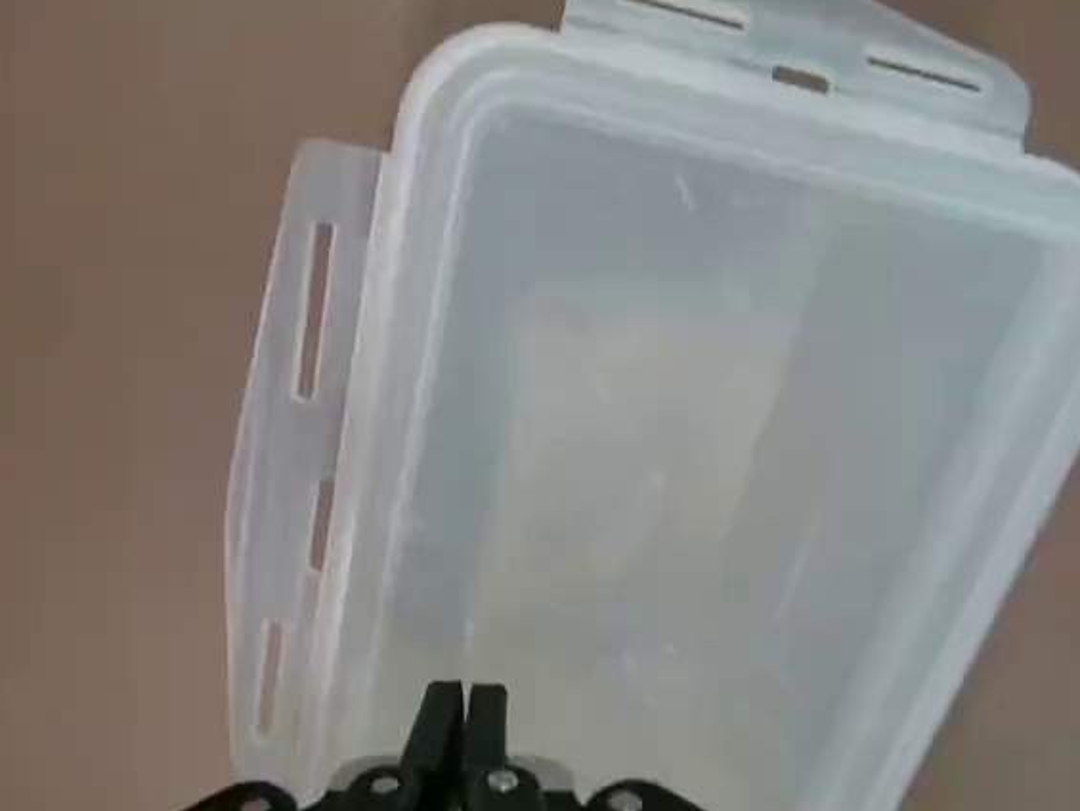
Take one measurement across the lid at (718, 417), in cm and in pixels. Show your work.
Actual span ≈ 29.4 cm
Edges: (259, 343), (1063, 473)
Apparent span = sqrt((1063 - 259)^2 + (473 - 343)^2) = 814 px
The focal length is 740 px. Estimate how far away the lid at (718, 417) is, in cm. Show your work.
Distance from the camera = focal length * actual span / apparent span = 740 * 29.4 / 814 = 26.7 cm
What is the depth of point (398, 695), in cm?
28.5
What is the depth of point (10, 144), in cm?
24.0
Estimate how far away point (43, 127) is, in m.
0.239
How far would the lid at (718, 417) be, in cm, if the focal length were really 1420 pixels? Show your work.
Distance from the camera = focal length * actual span / apparent span = 1420 * 29.4 / 814 = 51.3 cm
